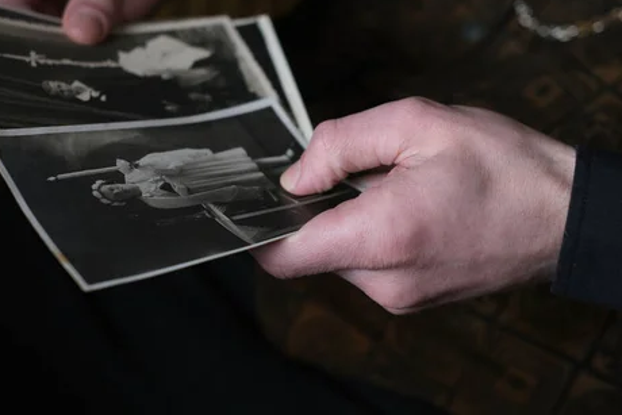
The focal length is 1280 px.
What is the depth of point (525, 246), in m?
0.469
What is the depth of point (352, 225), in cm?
45.0
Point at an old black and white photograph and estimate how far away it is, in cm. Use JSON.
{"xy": [158, 189], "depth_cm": 47.2}
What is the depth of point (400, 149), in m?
0.473
